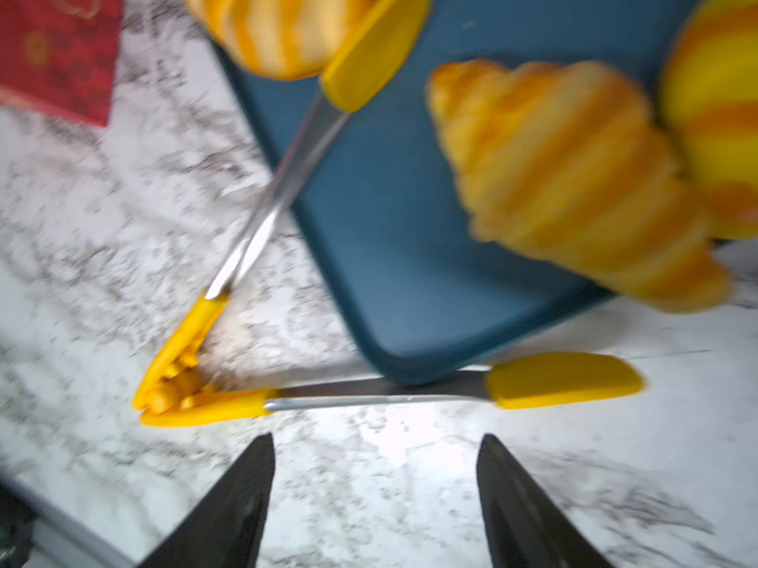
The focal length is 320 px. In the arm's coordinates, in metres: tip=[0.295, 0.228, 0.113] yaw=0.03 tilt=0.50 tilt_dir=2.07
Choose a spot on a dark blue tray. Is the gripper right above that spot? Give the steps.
Dark blue tray: pixel (438, 298)
Where the gripper would land: (417, 363)
Error right in the picture ≈ 0.012 m
Error up in the picture ≈ 0.037 m
Picture right, in the arm's axes = (cos(yaw), sin(yaw)) = (cos(0.03), sin(0.03)) = (1.000, 0.030)
Picture up, in the arm's axes = (-sin(yaw), cos(yaw)) = (-0.030, 1.000)
Move = error right × picture right + error up × picture up = 0.012 × (1.000, 0.030) + 0.037 × (-0.030, 1.000) = (0.011, 0.037) m
Goal = tip + move = (0.295, 0.228) + (0.011, 0.037) = (0.306, 0.265) m
Length of the move = √(0.011² + 0.037²) = 0.039 m
Lined up (within 0.02 m)? 0.039 ≥ 0.02, so no
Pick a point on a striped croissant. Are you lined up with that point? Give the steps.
Striped croissant: pixel (571, 188)
Where the gripper would land: (417, 363)
Error right in the picture ≈ 0.063 m
Error up in the picture ≈ 0.081 m
Picture right, in the arm's axes = (cos(yaw), sin(yaw)) = (cos(0.03), sin(0.03)) = (1.000, 0.030)
Picture up, in the arm's axes = (-sin(yaw), cos(yaw)) = (-0.030, 1.000)
Move = error right × picture right + error up × picture up = 0.063 × (1.000, 0.030) + 0.081 × (-0.030, 1.000) = (0.061, 0.083) m
Goal = tip + move = (0.295, 0.228) + (0.061, 0.083) = (0.356, 0.311) m
Length of the move = √(0.061² + 0.083²) = 0.103 m
Lined up (within 0.02 m)? 0.103 ≥ 0.02, so no
